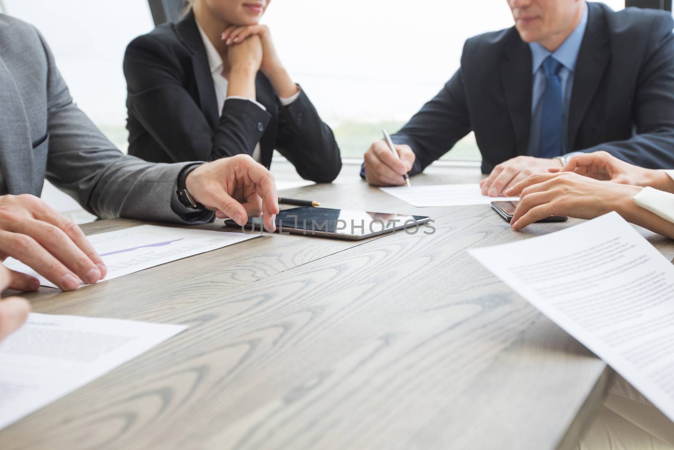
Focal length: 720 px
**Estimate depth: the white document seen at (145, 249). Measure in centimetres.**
around 80.8 cm

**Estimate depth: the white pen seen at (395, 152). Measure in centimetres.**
around 124.5 cm

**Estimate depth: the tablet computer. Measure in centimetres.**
around 88.1 cm

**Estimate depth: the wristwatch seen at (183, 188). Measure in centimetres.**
around 93.4 cm

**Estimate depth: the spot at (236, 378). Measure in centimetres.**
around 52.4 cm

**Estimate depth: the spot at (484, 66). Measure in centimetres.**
around 149.2 cm

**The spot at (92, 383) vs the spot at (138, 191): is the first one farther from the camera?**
nope

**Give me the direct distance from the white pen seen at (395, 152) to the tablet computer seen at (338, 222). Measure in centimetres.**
around 39.6 cm

